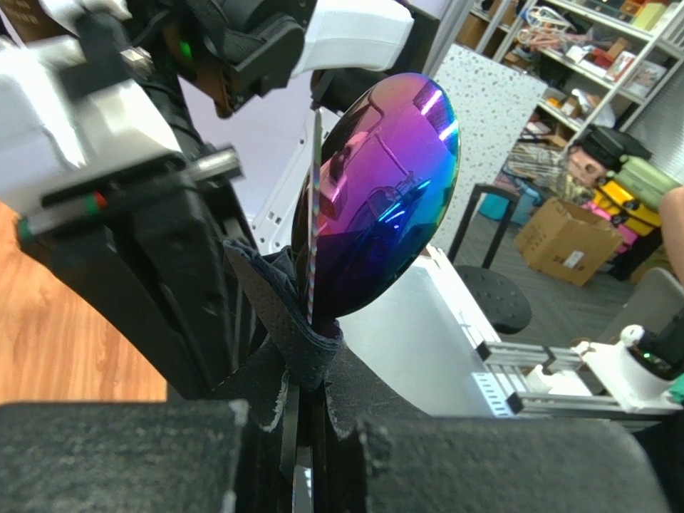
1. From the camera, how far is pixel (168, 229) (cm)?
I'd estimate 14.5 cm.
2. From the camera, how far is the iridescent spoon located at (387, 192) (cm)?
I'd estimate 9.4 cm.
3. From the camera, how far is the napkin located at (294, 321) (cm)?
I'd estimate 9.0 cm.
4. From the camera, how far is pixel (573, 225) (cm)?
I'd estimate 320.2 cm.
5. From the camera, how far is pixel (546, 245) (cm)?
I'd estimate 329.9 cm.
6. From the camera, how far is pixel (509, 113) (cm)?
I'd estimate 255.5 cm.
